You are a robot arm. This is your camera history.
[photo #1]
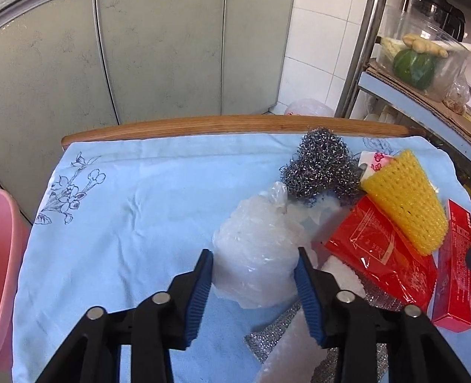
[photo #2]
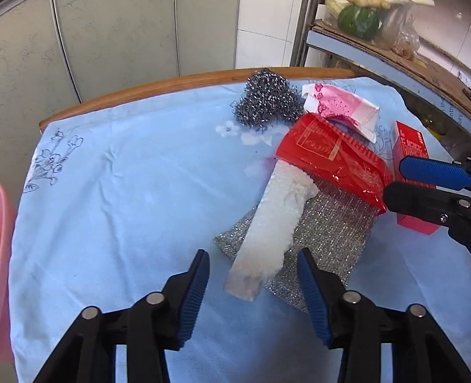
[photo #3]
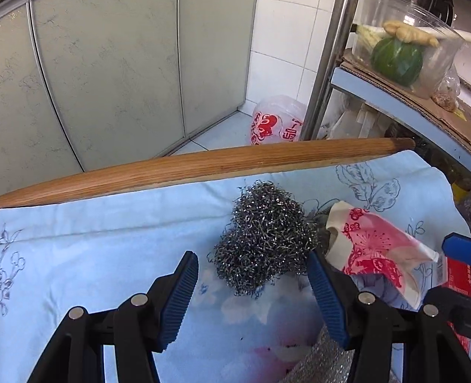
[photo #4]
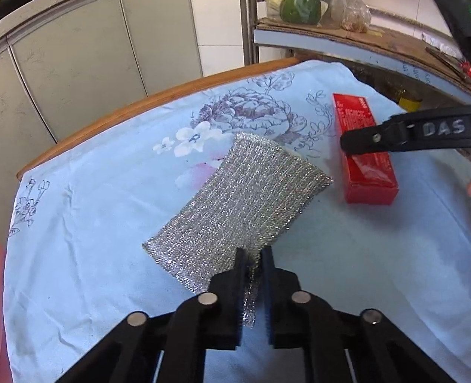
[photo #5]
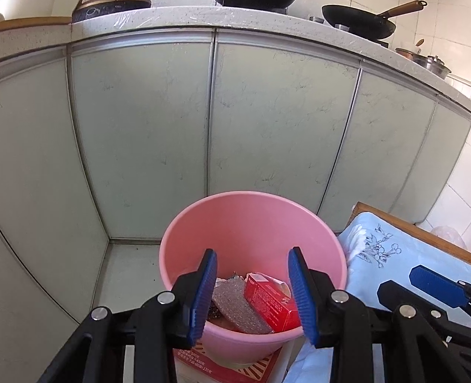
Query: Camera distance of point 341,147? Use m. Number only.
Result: 0.653
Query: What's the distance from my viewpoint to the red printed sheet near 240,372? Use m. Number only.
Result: 0.314
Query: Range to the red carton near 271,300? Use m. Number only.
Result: 0.293
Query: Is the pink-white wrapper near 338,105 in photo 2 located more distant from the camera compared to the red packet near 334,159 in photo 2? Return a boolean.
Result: True
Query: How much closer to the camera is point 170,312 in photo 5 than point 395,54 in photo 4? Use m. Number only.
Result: 0.248
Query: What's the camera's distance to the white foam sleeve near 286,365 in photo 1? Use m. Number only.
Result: 0.092
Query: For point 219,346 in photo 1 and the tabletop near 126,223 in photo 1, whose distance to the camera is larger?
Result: tabletop near 126,223 in photo 1
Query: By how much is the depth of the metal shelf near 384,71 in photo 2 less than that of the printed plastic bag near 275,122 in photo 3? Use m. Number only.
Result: 0.388
